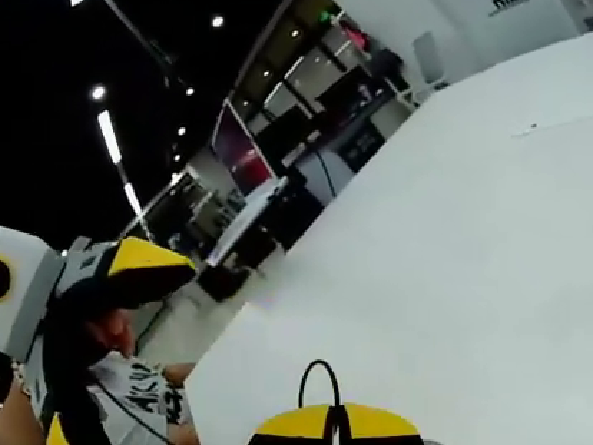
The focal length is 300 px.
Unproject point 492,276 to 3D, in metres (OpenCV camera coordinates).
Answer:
(0.157, 0.041, 0.205)

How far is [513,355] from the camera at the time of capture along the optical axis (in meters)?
0.139

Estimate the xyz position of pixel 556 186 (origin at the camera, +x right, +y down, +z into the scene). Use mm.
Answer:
(247, -44, 211)

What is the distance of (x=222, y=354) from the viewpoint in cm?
48.2

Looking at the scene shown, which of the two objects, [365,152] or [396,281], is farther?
[365,152]

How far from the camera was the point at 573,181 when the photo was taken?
19.6 cm

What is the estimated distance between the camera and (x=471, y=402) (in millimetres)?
137

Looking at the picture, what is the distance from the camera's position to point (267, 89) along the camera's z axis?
168.94 inches

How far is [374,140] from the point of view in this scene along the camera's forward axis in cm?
225.1

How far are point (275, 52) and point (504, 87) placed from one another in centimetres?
386.4

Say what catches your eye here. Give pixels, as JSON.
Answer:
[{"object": "thin black rubber ring", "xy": [318, 377]}]

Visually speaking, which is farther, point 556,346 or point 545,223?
point 545,223

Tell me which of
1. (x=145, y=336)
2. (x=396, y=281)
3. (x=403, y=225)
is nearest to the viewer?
(x=396, y=281)

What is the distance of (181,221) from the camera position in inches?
153.63

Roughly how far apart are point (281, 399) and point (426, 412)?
0.552 ft

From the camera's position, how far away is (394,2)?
1.734m

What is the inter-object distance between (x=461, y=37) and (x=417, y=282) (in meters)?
2.168

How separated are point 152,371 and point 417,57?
2.415 meters
